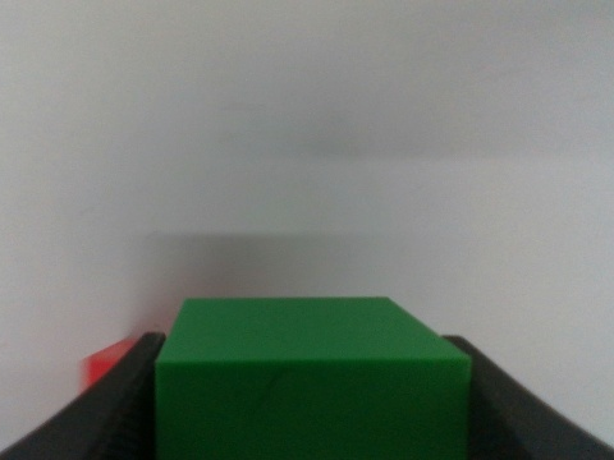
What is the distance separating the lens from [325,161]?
0.249 m

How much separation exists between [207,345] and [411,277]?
0.151 meters

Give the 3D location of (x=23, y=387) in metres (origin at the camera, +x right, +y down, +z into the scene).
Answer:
(-0.117, 0.065, 0.230)

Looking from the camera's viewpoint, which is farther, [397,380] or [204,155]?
[204,155]

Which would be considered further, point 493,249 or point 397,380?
point 493,249

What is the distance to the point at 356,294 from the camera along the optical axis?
0.246m

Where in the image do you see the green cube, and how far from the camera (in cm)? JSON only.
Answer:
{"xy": [311, 375], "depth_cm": 10.3}

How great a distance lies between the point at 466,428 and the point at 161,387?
0.052 meters

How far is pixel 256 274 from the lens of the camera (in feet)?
0.797

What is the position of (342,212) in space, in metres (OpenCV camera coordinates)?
(0.015, -0.007, 0.248)

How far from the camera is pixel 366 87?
25.4 centimetres

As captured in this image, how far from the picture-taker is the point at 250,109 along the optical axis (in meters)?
0.248

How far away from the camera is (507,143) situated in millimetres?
257

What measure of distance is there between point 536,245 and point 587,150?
0.155ft

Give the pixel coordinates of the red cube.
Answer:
[105, 366]

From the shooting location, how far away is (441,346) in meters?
0.112

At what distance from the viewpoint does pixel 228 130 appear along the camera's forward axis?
24.7 centimetres

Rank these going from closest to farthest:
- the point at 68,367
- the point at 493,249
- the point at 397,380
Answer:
the point at 397,380
the point at 68,367
the point at 493,249

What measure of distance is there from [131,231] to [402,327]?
0.144 metres
